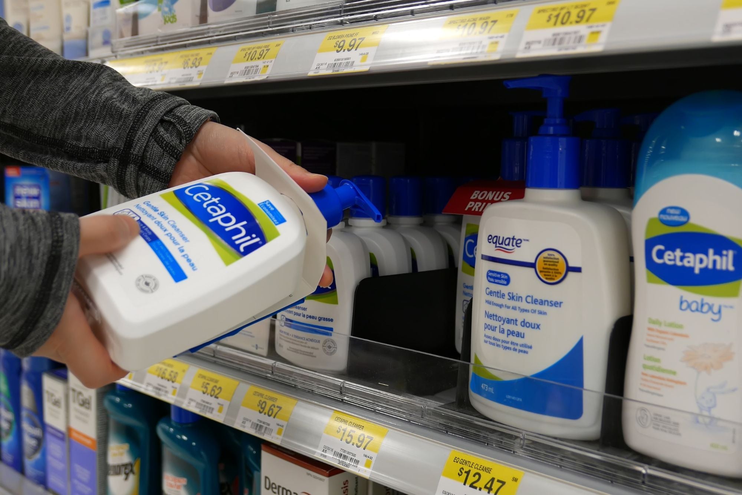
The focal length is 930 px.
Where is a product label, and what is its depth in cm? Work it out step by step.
Pixel: (529, 316)
Opposite edges: (524, 220), (533, 411)
Span in the image = sqrt((533 - 524)^2 + (411 - 220)^2) = 191 px
Actual span: about 10.7 cm
Distance = focal length * actual span / span in the image = 930 * 10.7 / 191 = 52.1 cm
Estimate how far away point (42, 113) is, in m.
0.673
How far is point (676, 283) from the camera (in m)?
0.477
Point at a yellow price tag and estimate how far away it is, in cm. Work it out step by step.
Pixel: (473, 37)
Opposite edges: (431, 55), (517, 14)
Span in the image = sqrt((517 - 431)^2 + (55 - 14)^2) = 95 px
Actual span: about 5.3 cm
Distance = focal length * actual span / span in the image = 930 * 5.3 / 95 = 51.9 cm
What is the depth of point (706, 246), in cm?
47.0
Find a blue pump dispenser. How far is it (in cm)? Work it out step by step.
Pixel: (551, 137)
Opposite edges: (545, 75), (555, 187)
Span in the image = sqrt((555 - 545)^2 + (187 - 75)^2) = 112 px
Actual span: about 6.3 cm
Distance = focal length * actual span / span in the image = 930 * 6.3 / 112 = 52.3 cm
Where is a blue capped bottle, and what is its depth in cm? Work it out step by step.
Pixel: (546, 289)
Opposite edges: (540, 431), (558, 78)
Span in the image = sqrt((558 - 540)^2 + (431 - 78)^2) = 353 px
Actual span: about 19.6 cm
Distance = focal length * actual span / span in the image = 930 * 19.6 / 353 = 51.6 cm
